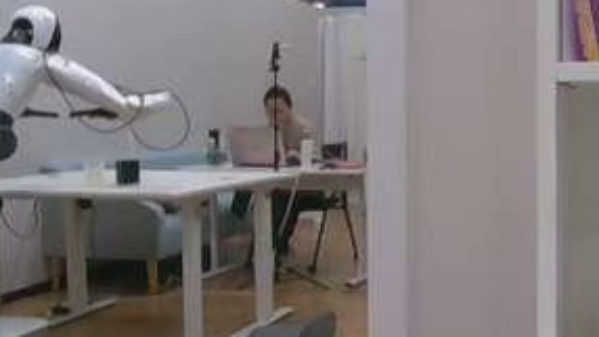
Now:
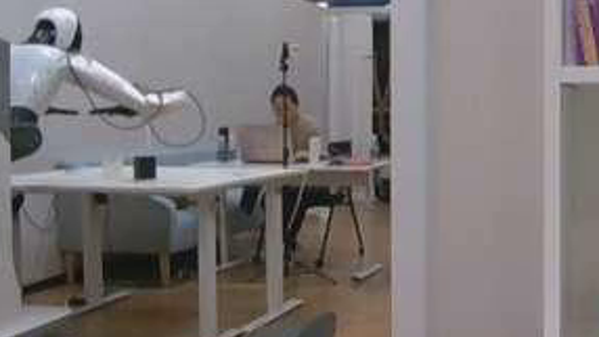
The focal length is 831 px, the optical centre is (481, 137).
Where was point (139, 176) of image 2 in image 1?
[121, 181]
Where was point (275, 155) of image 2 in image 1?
[266, 159]
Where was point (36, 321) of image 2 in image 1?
[10, 333]
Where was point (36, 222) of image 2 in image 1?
[15, 229]
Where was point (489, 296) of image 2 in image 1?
[477, 320]
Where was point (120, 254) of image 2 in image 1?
[105, 260]
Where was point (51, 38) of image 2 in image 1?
[28, 38]
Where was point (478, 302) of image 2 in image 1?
[465, 327]
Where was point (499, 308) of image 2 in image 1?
[489, 334]
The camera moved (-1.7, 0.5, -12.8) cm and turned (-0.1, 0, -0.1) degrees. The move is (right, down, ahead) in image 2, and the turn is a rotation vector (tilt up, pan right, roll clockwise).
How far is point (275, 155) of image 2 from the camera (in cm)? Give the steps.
Same point in image 1: (266, 159)
Lens distortion: small
Corrected for the turn = (266, 159) rotated by (0.1, 0, 0.1) degrees = (266, 157)
Disparity in x = 266 - 275 = -9 px, too small to triangulate
Depth by eye ≈ 481.1 cm
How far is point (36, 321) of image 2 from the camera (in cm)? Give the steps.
Same point in image 1: (10, 333)
Lens distortion: small
Corrected for the turn = (10, 333) rotated by (0.1, 0, 0.1) degrees = (10, 331)
Disparity in x = 10 - 36 = -26 px
Pixels from centre = 10 - 481 = -471 px
Depth = (focal length × move right - pixels from centre × move ahead) / disparity = (831 × (-1.7) - (-471) × (-12.8)) / (-26) = (-1412.7 - 6028.8) / (-26) = -7441.5 / (-26) = 286.2 cm
